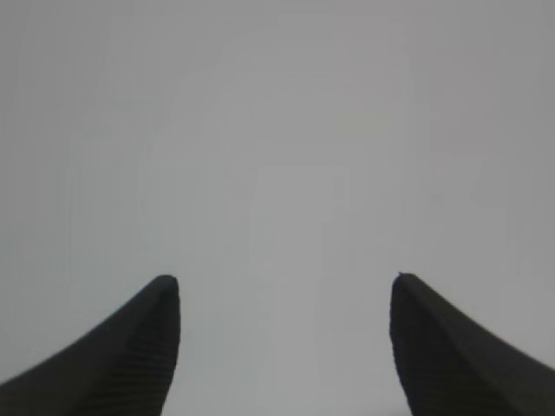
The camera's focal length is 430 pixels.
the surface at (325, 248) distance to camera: 686 millimetres
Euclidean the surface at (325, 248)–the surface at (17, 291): 466 millimetres
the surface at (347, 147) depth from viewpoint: 677 millimetres
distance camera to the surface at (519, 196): 724 millimetres
